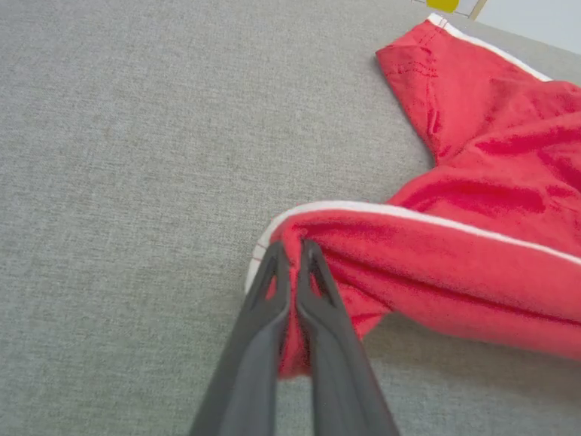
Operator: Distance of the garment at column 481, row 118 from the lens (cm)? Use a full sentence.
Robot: The garment at column 481, row 118 is at a depth of 24.5 centimetres.
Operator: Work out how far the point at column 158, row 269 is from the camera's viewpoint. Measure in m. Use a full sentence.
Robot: The distance between the lens and the point at column 158, row 269 is 0.158 metres.
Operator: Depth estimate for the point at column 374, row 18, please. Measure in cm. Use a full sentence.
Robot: From the lens, the point at column 374, row 18 is about 32.3 centimetres away.
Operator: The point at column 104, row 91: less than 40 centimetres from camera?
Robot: yes
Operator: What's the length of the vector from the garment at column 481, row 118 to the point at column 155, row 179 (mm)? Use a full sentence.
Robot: Going straight from the garment at column 481, row 118 to the point at column 155, row 179 covers 207 millimetres.
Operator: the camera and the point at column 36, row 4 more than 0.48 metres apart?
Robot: no
